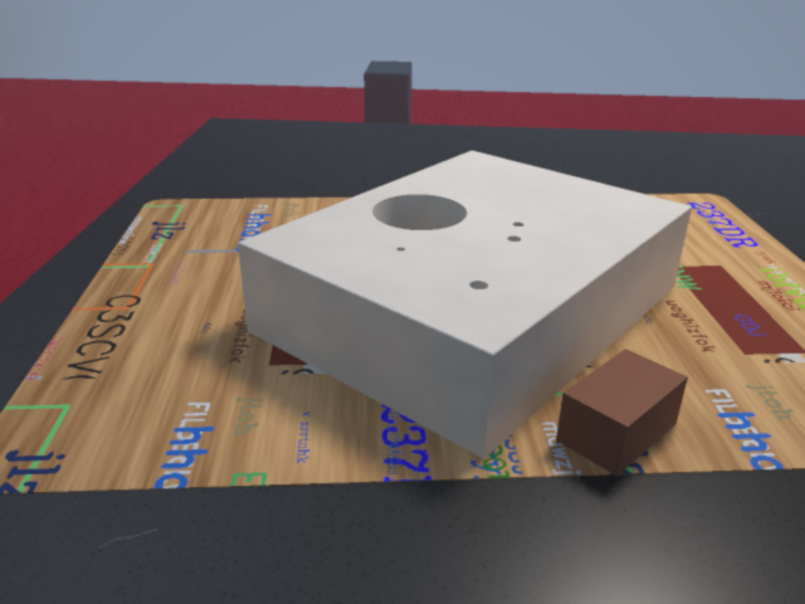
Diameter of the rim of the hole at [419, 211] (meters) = 0.05
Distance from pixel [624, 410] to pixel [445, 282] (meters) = 0.09
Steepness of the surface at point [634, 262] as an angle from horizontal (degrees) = 90
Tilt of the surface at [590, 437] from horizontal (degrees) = 90
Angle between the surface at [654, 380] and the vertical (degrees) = 90
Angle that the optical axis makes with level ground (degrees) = 29
